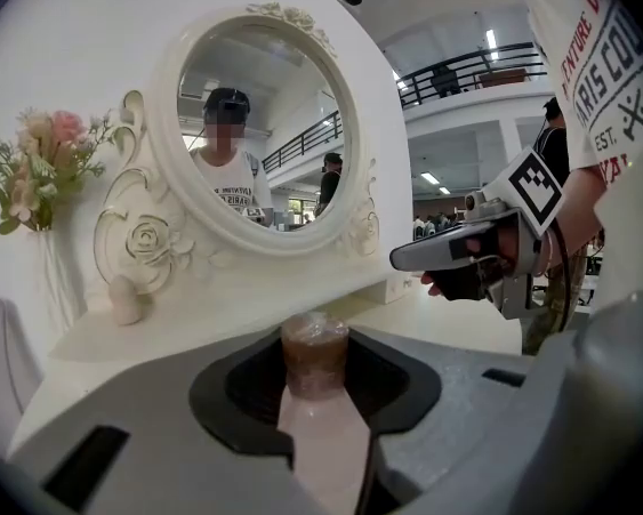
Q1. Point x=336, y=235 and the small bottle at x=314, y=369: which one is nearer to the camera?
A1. the small bottle at x=314, y=369

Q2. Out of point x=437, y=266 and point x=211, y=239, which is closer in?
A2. point x=437, y=266

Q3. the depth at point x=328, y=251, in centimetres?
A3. 42.3 centimeters

